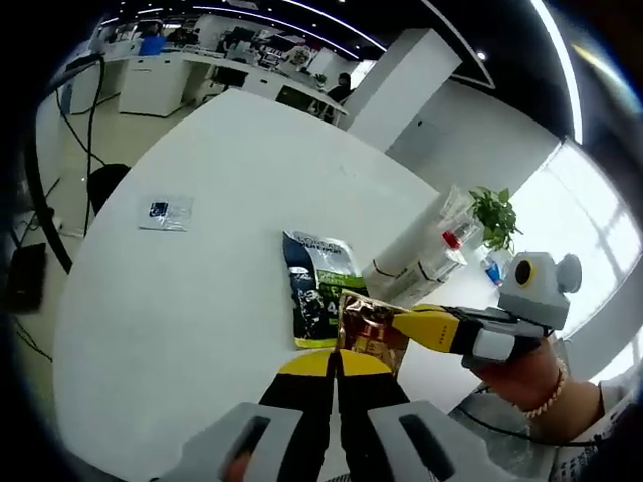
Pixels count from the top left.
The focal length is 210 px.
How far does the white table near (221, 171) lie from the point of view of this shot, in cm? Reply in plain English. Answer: In camera coordinates, the white table near (221, 171) has a depth of 28.8cm.
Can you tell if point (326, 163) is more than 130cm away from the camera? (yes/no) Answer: no
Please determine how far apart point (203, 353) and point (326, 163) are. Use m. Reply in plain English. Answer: The distance separating point (203, 353) and point (326, 163) is roughly 0.512m.
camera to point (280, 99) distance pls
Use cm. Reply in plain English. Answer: In camera coordinates, point (280, 99) has a depth of 225.5cm.
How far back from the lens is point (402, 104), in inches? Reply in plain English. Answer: Point (402, 104) is at a depth of 82.7in.
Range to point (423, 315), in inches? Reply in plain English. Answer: From the viewpoint of this photo, point (423, 315) is 5.3in away.
